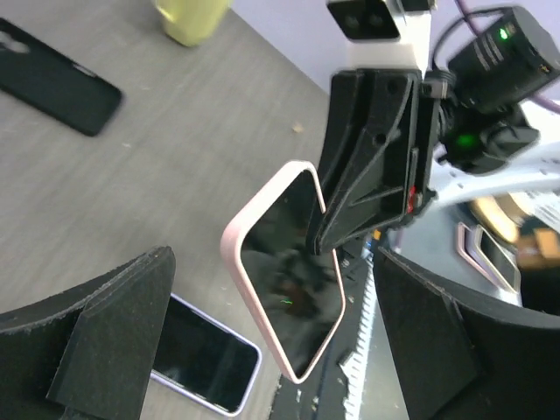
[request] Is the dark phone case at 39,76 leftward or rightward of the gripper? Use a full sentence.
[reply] Compared with the jaws, the dark phone case at 39,76 is off to the left.
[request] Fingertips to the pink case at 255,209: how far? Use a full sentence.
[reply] The pink case at 255,209 lies roughly 2.9 centimetres from the fingertips.
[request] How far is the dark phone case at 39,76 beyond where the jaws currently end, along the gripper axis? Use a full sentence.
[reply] Moving straight along its axis, the tool tip reaches the level of the dark phone case at 39,76 after 27.0 centimetres.
